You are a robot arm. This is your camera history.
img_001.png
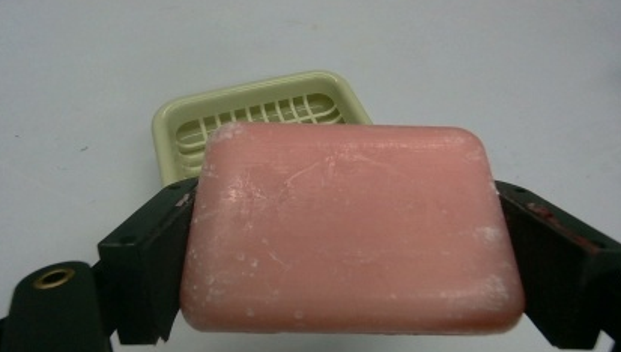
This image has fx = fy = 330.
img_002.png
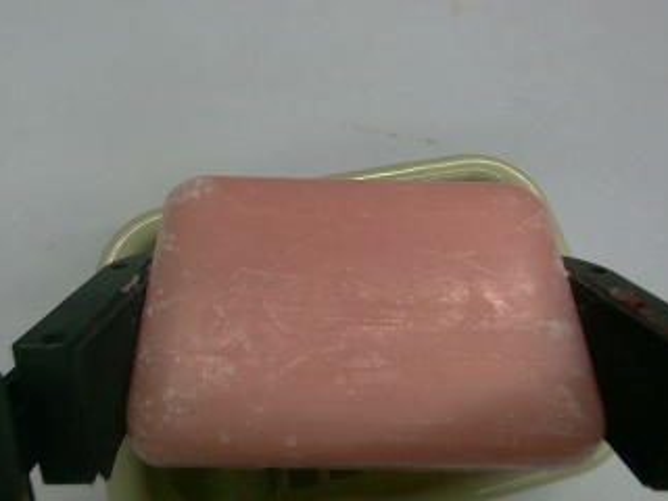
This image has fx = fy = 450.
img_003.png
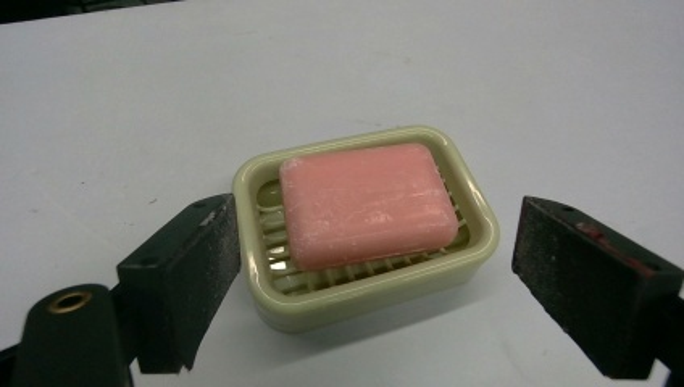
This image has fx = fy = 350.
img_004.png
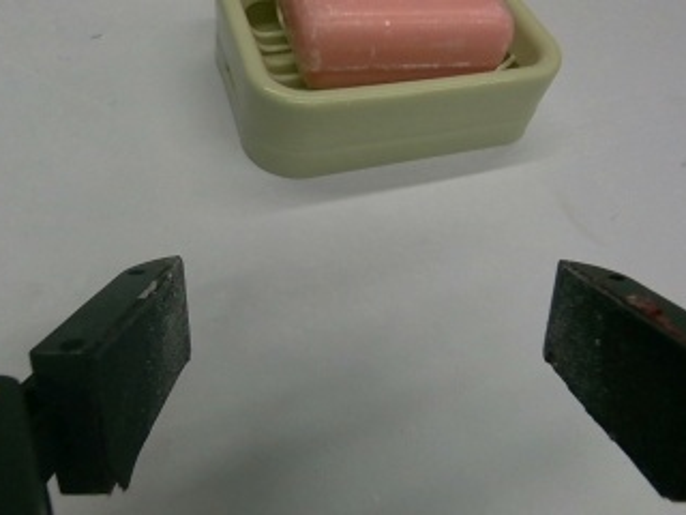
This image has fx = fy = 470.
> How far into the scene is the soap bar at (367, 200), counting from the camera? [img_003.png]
157mm
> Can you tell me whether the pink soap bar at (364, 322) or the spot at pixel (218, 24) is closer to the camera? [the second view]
the pink soap bar at (364, 322)
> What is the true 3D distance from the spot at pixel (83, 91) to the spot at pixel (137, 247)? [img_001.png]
227mm
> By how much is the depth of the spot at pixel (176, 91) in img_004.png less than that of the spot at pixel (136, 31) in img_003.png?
89mm
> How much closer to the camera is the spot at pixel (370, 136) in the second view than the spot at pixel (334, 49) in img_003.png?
107mm
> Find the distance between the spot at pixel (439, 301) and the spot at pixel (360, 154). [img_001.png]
35mm
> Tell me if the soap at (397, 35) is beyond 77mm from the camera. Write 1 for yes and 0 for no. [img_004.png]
1
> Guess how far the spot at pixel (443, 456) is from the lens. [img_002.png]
64mm
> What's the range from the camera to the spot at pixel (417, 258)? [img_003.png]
173mm
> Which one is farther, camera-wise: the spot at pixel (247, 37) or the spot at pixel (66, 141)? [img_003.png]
the spot at pixel (247, 37)
